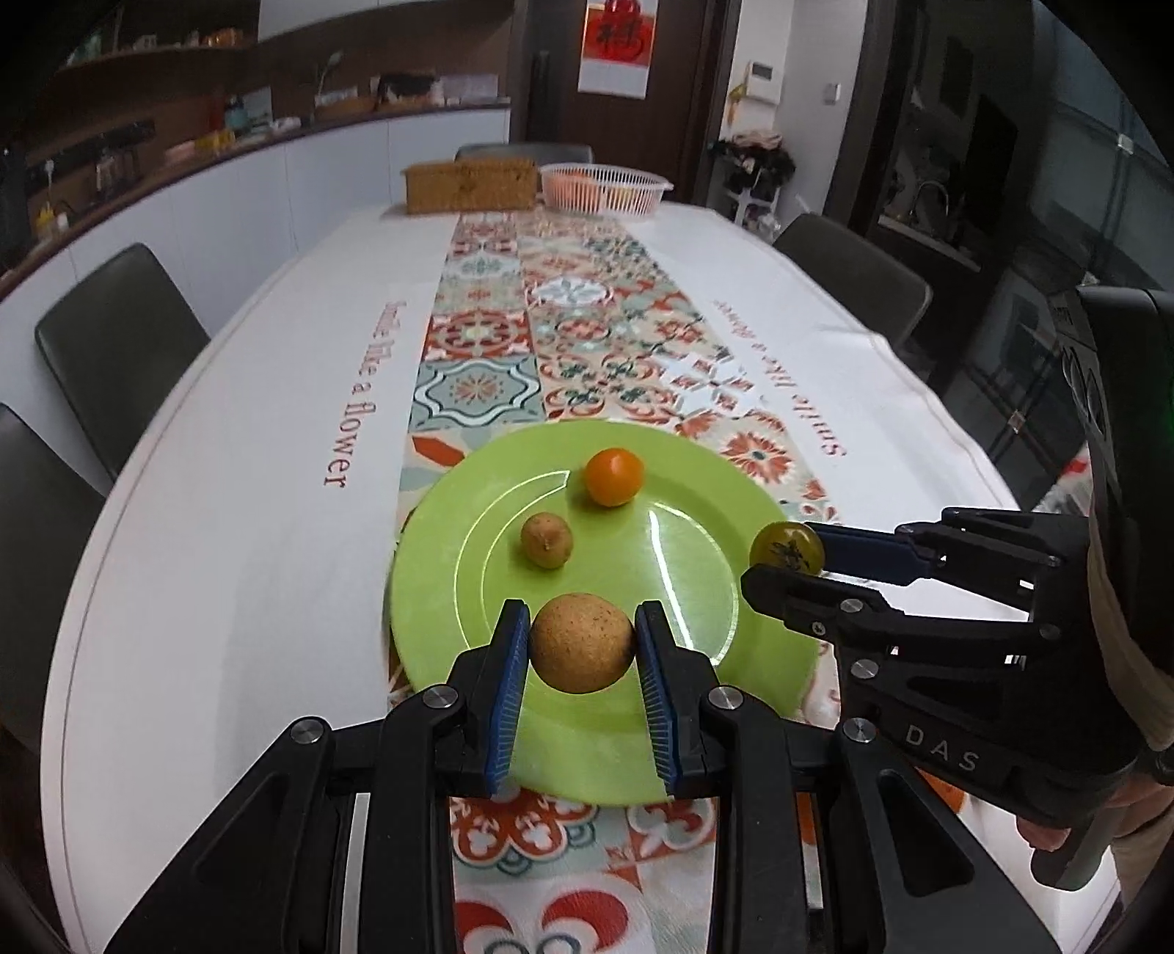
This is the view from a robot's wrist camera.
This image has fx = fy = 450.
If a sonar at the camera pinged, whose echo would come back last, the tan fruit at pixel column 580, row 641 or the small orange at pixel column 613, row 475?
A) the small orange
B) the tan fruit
A
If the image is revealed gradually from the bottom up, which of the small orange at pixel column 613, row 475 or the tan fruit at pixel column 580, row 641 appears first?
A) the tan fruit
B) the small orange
A
